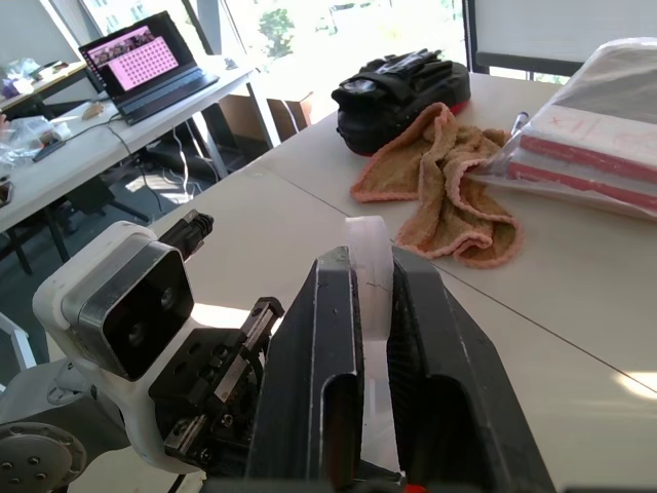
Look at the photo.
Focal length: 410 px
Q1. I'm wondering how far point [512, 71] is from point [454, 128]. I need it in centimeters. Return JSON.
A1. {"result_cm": 54.8}

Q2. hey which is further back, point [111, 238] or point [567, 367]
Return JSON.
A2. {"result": "point [567, 367]"}

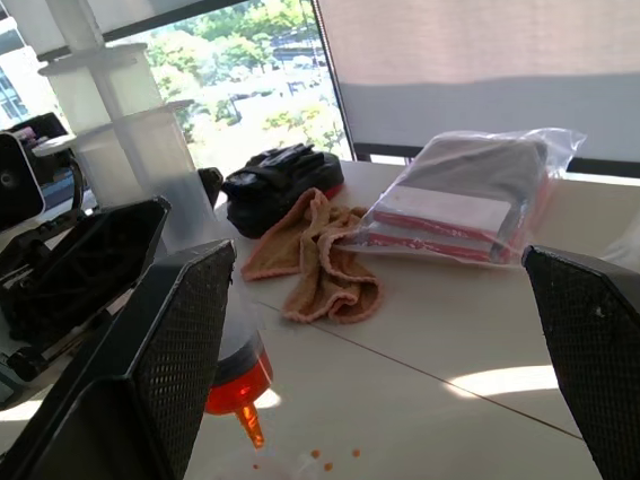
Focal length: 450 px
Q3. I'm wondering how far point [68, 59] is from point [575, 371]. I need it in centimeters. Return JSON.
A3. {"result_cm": 19.5}

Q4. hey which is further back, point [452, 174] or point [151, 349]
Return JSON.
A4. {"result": "point [452, 174]"}

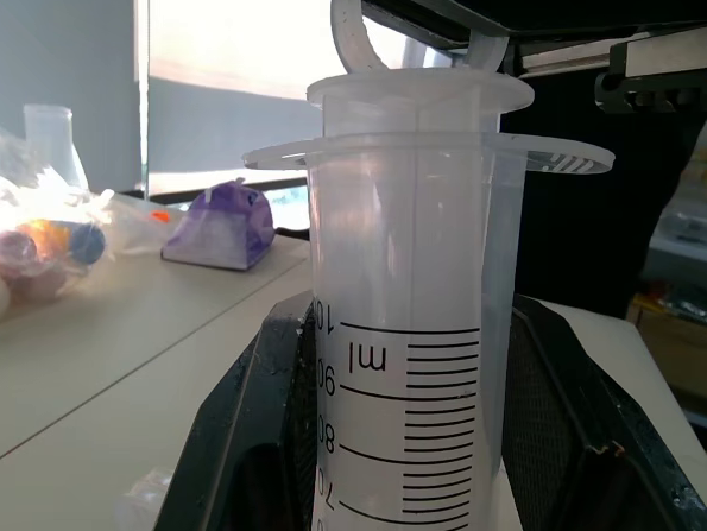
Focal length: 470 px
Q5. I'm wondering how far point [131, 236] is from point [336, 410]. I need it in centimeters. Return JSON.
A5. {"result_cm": 49.8}

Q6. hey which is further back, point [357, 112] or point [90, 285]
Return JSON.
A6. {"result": "point [90, 285]"}

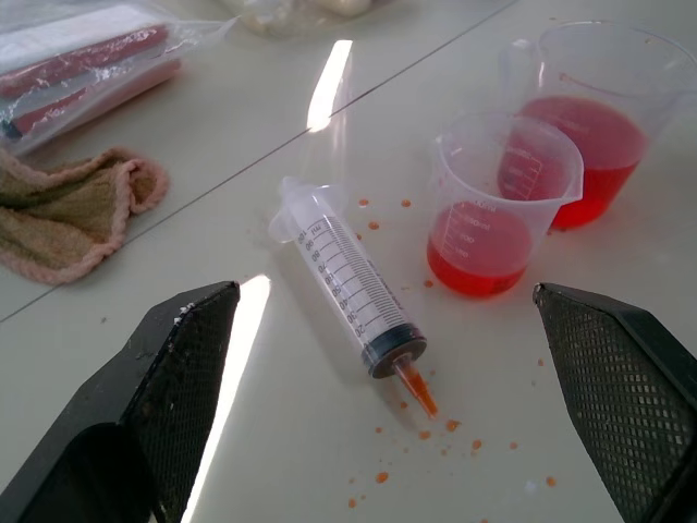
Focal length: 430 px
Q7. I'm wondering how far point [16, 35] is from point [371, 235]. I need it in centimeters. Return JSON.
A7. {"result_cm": 36.8}

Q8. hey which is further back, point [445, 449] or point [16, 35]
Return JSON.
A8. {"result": "point [16, 35]"}

